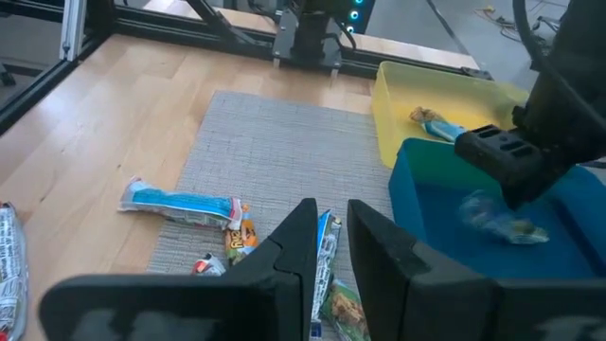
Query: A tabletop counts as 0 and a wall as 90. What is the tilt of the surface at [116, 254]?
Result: ~0 degrees.
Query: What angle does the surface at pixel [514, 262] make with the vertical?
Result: ~89 degrees.
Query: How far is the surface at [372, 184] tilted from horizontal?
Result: ~0 degrees.
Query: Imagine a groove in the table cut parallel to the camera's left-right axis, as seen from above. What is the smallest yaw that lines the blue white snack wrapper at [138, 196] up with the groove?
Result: ~9 degrees.
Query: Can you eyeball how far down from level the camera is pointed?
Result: ~47 degrees.
